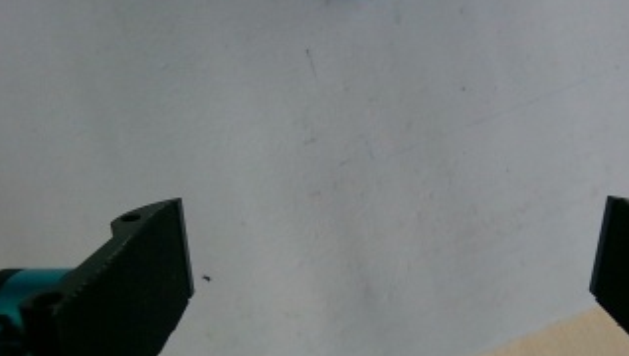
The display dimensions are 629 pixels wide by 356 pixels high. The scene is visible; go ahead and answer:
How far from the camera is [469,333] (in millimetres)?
227

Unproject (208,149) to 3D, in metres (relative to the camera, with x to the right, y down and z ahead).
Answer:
(-0.052, -0.014, 0.219)

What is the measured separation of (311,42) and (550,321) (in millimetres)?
200

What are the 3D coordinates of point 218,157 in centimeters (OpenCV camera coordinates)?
(-4.8, -1.0, 21.9)

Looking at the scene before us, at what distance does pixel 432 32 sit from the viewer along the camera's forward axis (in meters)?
0.221

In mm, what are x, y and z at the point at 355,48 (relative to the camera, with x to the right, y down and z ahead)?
(21, -66, 220)

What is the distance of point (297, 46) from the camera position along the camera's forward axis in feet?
0.719

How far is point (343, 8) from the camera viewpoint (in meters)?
0.219

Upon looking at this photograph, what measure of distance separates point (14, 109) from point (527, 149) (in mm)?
259

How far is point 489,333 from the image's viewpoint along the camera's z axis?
227mm

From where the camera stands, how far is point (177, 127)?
0.716 ft

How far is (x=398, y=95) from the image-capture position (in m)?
0.222

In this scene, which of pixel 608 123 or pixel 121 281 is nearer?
pixel 121 281

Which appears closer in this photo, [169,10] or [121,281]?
[121,281]

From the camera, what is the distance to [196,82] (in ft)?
0.715

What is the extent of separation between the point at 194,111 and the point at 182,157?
23 mm

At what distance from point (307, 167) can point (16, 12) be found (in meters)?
0.155

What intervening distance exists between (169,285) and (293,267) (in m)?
0.136

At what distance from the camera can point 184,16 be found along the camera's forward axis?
0.217 m

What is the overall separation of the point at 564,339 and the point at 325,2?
23.5 cm
